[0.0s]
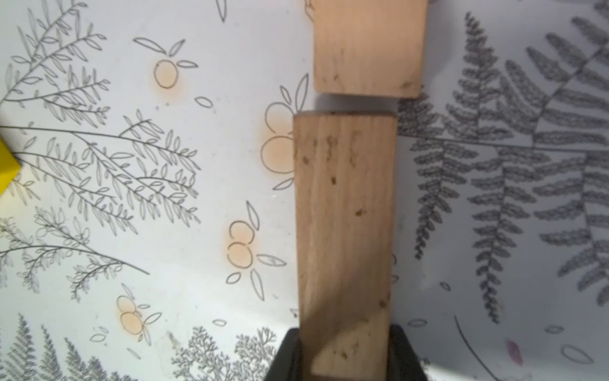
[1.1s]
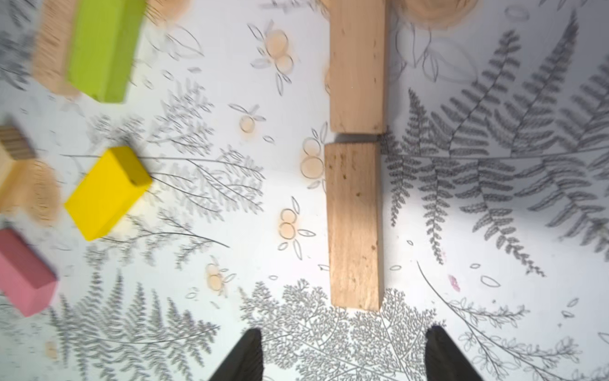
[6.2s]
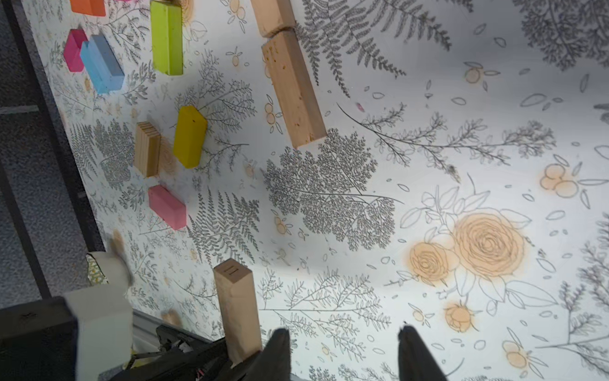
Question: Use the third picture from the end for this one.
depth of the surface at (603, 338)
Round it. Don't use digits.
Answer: Eight centimetres

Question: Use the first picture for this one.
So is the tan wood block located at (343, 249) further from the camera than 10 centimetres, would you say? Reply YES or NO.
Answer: NO

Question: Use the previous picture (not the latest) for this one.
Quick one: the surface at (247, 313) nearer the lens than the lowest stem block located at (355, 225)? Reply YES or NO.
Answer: NO

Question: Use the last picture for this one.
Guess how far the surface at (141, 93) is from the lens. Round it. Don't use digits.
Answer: Forty centimetres

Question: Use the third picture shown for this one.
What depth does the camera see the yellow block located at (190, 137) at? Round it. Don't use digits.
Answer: Thirty-three centimetres

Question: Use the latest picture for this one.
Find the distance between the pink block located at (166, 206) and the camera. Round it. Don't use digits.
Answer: Forty-one centimetres

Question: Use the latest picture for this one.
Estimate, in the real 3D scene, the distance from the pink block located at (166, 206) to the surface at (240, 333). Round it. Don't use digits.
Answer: Twenty-four centimetres

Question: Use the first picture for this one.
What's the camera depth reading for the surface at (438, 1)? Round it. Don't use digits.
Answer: Seven centimetres

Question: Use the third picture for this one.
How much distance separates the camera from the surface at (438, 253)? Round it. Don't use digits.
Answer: Twenty centimetres

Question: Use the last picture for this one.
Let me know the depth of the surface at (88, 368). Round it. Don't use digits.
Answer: Sixteen centimetres

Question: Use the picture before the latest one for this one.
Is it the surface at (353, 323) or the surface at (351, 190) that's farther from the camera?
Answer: The surface at (353, 323)

